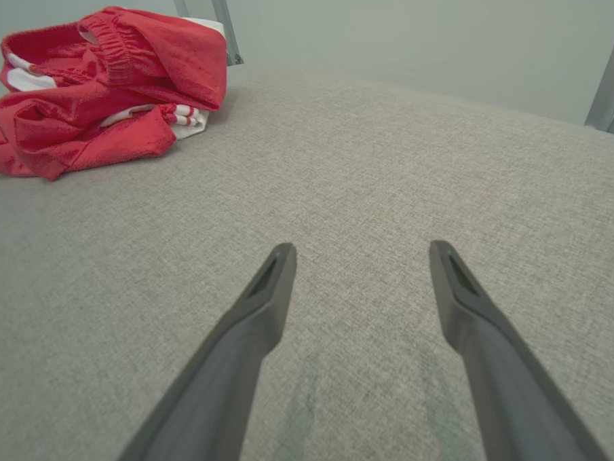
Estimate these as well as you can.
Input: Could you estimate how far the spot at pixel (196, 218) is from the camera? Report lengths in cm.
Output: 22.7 cm
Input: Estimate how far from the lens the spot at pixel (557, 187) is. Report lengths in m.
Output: 0.189 m
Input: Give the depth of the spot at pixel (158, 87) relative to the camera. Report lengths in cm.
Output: 29.7 cm
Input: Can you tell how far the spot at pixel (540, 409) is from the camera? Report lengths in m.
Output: 0.054 m
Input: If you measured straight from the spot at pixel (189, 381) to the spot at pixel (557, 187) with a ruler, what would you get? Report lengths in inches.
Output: 8.8 in
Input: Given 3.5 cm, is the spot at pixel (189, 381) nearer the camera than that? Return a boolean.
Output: false
